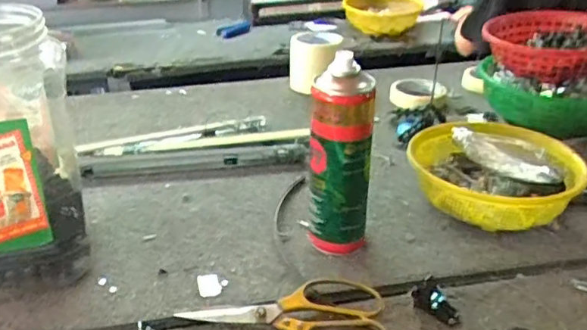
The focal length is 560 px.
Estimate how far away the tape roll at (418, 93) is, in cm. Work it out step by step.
Endpoints: (389, 93), (447, 93)
Real size ≈ 10.5 cm
Apparent size = 447 - 389 = 58 px
Distance from the camera = focal length × real size / apparent size = 560 × 10.5 / 58 = 101.4 cm
